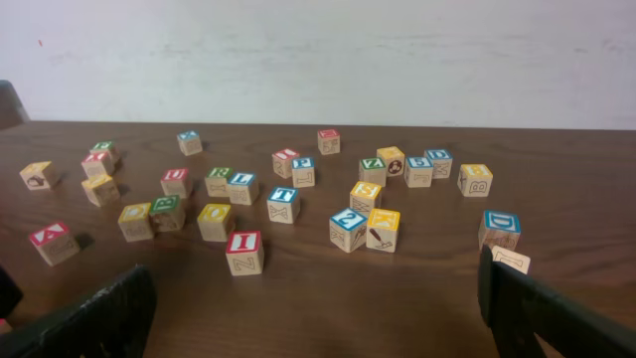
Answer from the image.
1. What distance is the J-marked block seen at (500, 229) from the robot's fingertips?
approximately 11.3 in
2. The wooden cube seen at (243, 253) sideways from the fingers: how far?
left by 2.6 in
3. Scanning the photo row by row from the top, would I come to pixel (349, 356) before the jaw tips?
no
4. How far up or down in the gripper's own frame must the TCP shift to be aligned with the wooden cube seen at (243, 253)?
down by 4.6 in
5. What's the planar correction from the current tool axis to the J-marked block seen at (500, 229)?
right by 7.2 in, down by 4.2 in
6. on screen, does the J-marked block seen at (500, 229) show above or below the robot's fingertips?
above
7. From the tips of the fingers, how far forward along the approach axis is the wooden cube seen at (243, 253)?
approximately 6.7 in
